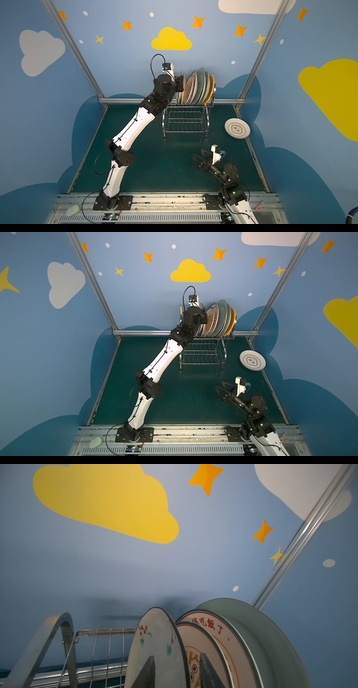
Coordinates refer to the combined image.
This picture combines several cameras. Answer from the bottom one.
(1) I need the approach-axis distance from the fingertips to the racked floral plate located at 155,638.
(A) 344 mm (B) 198 mm (C) 114 mm (D) 66 mm
Solution: D
(2) Can you confirm the racked floral plate located at 155,638 lies to the right of the end effector?
(A) Yes (B) No
Solution: B
